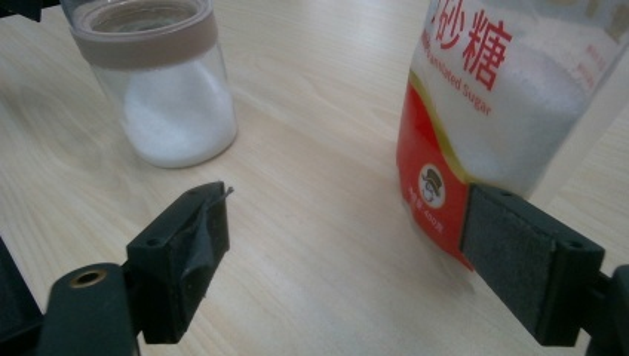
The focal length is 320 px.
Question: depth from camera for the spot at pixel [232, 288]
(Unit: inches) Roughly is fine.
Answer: The spot at pixel [232, 288] is at a depth of 6 inches.

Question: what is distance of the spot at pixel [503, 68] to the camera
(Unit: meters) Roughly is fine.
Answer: In this image, the depth of the spot at pixel [503, 68] is roughly 0.11 meters.

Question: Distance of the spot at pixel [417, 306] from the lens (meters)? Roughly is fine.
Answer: Seen from the camera, the spot at pixel [417, 306] lies at a depth of 0.15 meters.

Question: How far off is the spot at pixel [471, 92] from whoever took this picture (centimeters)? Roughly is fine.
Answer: The range from the camera to the spot at pixel [471, 92] is 13 centimeters.

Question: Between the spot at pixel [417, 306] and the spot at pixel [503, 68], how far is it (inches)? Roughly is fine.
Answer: The spot at pixel [503, 68] and the spot at pixel [417, 306] sit about 4 inches from each other.

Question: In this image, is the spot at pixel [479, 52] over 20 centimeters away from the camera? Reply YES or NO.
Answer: NO.

